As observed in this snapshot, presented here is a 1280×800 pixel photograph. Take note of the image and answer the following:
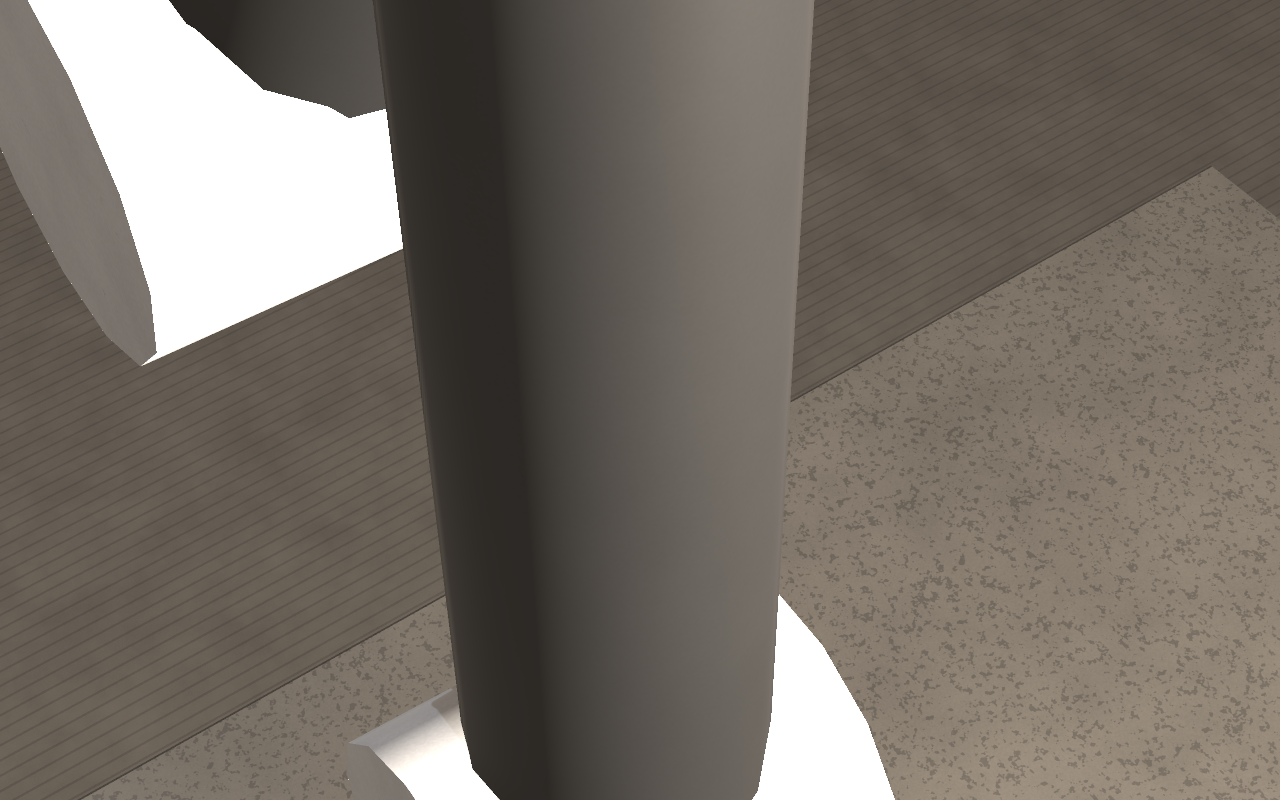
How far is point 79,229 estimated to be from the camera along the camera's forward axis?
0.39 metres

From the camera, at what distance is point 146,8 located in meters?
0.35

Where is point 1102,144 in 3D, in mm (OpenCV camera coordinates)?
(437, -241, 2152)

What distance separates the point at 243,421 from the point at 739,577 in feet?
5.12

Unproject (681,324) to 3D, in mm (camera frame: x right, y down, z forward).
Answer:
(6, -11, 346)

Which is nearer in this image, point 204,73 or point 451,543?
point 204,73

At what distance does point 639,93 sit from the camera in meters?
0.31

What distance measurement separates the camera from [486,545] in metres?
0.39

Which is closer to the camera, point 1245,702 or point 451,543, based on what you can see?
point 451,543

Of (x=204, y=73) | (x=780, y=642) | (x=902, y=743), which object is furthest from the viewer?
(x=902, y=743)

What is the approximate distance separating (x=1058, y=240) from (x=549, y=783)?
66.48 inches

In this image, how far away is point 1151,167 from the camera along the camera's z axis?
2.13 m

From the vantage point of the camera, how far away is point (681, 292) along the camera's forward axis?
1.118 feet

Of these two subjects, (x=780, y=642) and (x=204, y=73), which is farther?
(x=780, y=642)

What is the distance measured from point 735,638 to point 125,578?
1469 millimetres

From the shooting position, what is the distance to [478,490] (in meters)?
0.38

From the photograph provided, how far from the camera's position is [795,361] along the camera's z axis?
6.472 feet

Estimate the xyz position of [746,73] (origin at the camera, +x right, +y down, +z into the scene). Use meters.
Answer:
(0.015, -0.045, 0.316)

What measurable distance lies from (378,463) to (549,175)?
159.4 cm

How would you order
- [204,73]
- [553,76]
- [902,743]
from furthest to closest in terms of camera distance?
[902,743] > [204,73] > [553,76]

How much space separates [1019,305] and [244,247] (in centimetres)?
53.3

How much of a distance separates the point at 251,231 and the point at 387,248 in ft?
0.11

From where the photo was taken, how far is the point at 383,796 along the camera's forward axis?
19.21 inches
